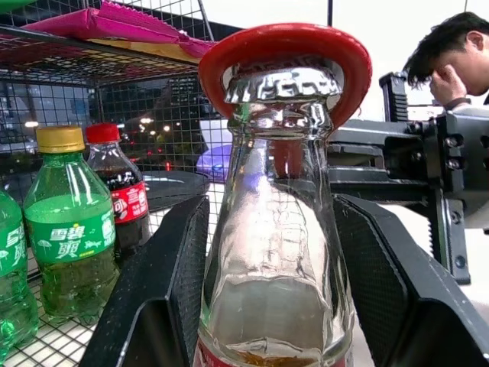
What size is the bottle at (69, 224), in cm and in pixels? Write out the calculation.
Physical size ≈ 16.0 cm
Endpoints: (58, 126), (81, 324)
Size in the image = √((81 - 58)² + (324 - 126)²) = 199 px
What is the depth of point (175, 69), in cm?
27.5
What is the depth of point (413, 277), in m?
0.060
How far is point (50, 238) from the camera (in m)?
0.216
